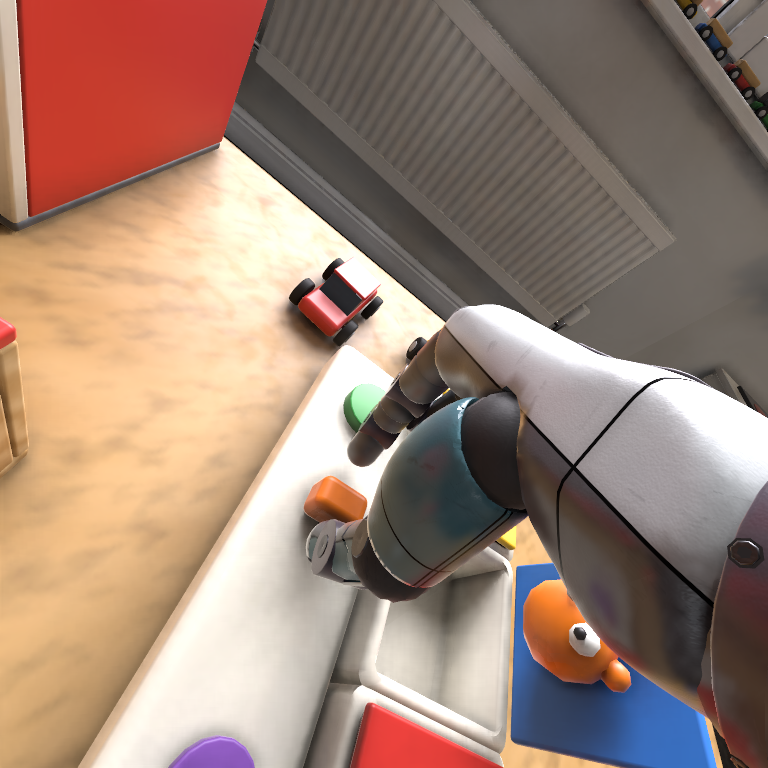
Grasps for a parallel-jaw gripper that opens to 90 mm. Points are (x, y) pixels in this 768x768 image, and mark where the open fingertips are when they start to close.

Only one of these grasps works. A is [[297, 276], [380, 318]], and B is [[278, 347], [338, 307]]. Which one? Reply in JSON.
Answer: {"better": "A", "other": "finger_hits_object"}

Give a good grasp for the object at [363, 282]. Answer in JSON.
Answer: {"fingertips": [[314, 279], [362, 325]]}

